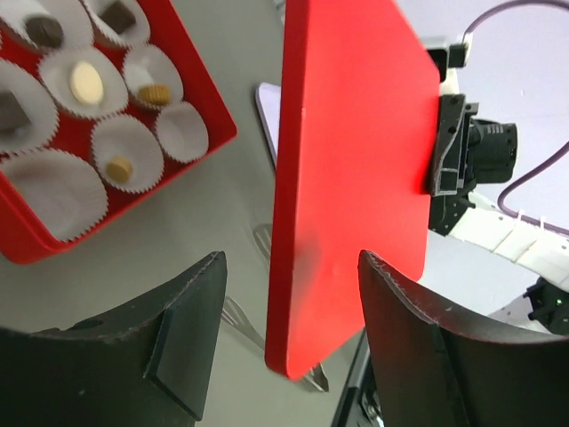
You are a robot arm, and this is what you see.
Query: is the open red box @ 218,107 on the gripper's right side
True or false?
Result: False
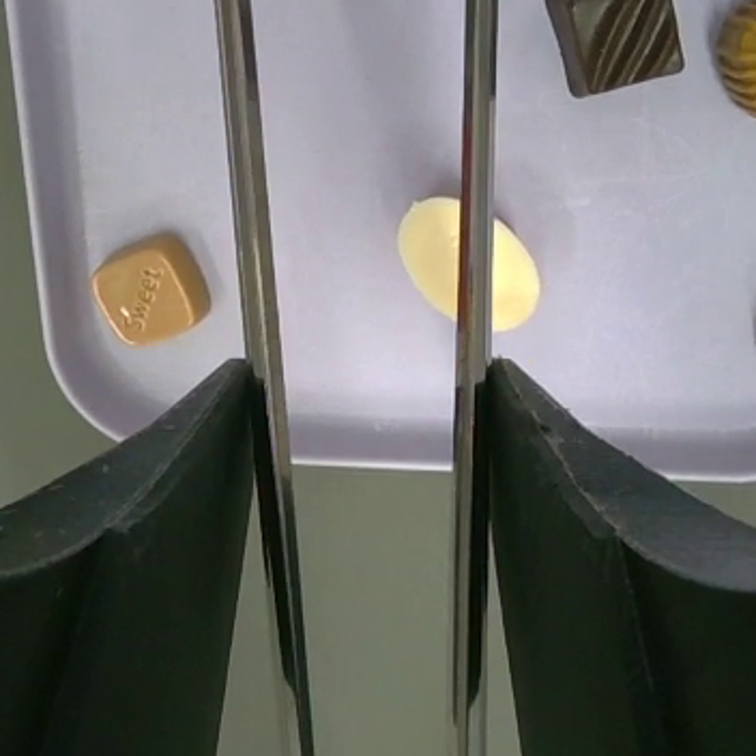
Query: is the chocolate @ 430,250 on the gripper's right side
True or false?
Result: True
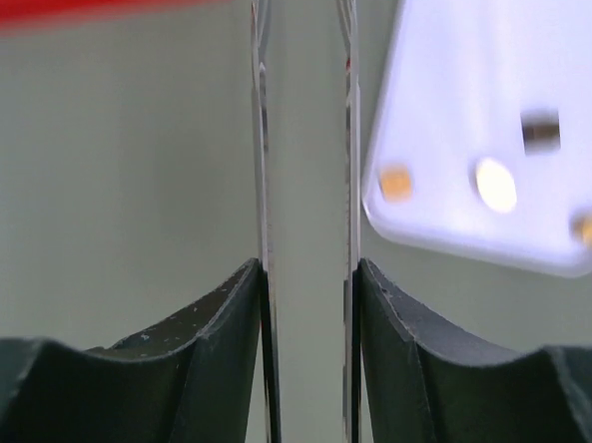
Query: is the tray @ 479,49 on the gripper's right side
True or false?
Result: True
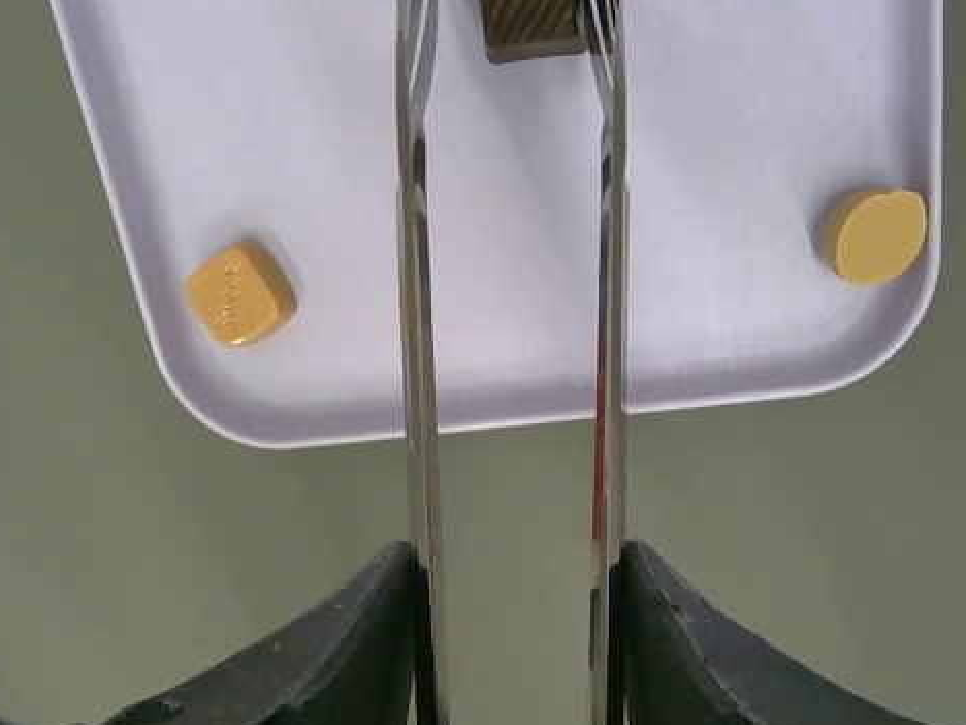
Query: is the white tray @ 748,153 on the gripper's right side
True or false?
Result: True
